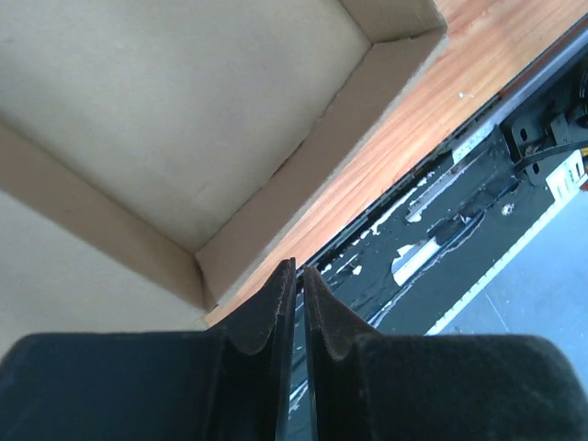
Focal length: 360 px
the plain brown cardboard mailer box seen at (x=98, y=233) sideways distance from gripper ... 95mm to the left
